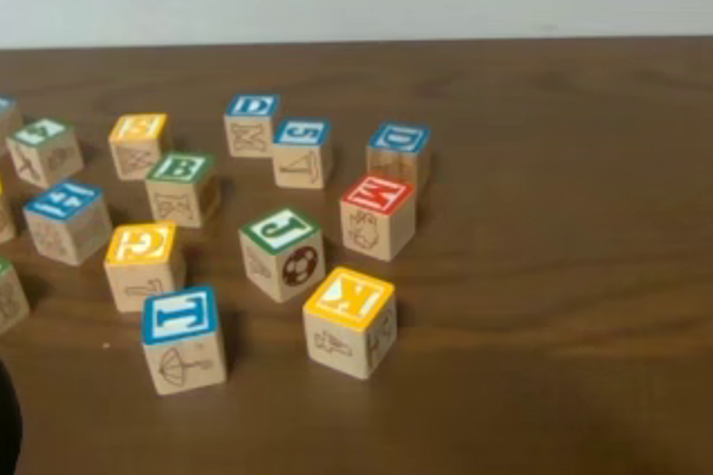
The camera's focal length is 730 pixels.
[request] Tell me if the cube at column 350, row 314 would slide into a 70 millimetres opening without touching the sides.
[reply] Yes.
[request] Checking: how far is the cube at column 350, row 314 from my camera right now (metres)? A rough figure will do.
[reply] About 0.30 metres.
